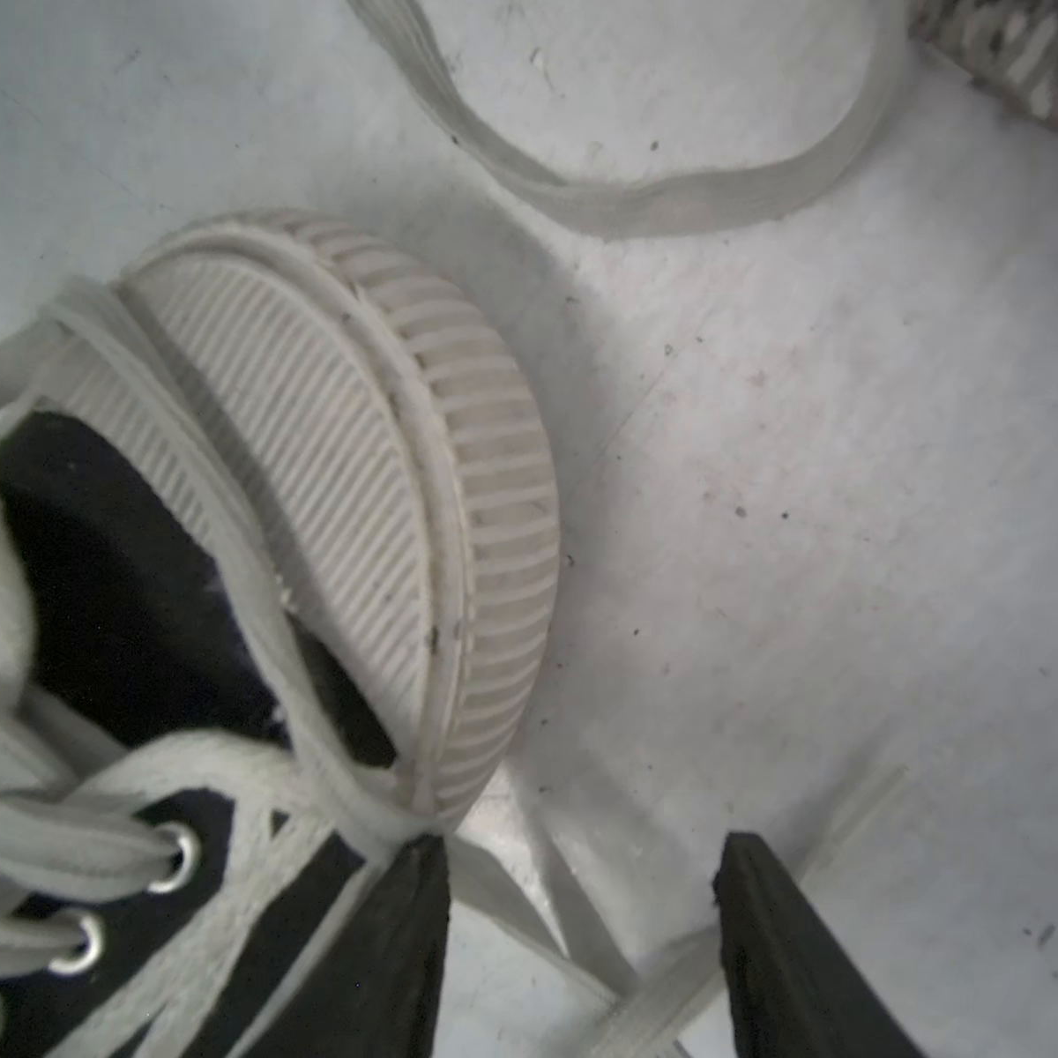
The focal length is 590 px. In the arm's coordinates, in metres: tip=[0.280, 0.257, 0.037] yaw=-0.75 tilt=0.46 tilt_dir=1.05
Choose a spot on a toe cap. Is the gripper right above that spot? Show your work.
Toe cap: pixel (331, 475)
Going straight down, the gripper lands at: (601, 800)
Error right in the image: about -0.032 m
Error up in the image: about 0.058 m
Image right, in the arm's axes = (cos(yaw), sin(yaw)) = (cos(-0.75), sin(-0.75)) = (0.732, -0.682)
Image up, in the arm's axes = (-sin(yaw), cos(yaw)) = (0.682, 0.732)
Move = error right * image right + error up * image up = -0.032 * (0.732, -0.682) + 0.058 * (0.682, 0.732) = (0.016, 0.064) m
New position = tip + move = (0.280, 0.257) + (0.016, 0.064) = (0.296, 0.321) m
Length of the move = sqrt(0.016^2 + 0.064^2) = 0.066 m
Lined up (within 0.02 m)? 0.066 >= 0.02, so no
